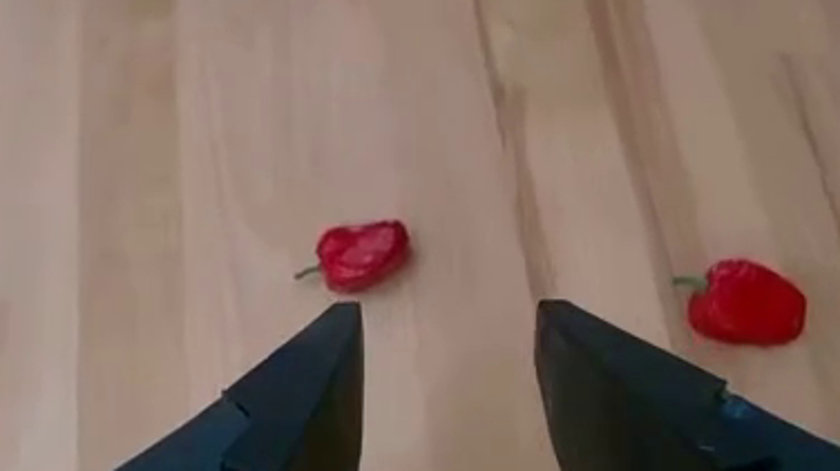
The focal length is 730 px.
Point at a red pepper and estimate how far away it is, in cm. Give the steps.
Position in the image: (745, 304)
Edges: (740, 260), (740, 342)
Apparent span = 342 − 260 = 82 px
Actual span ≈ 2.9 cm
Depth = focal length × actual span / apparent span = 730 × 2.9 / 82 = 25.8 cm
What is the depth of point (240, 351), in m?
0.288
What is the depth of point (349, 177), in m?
0.305
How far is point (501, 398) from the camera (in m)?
0.269
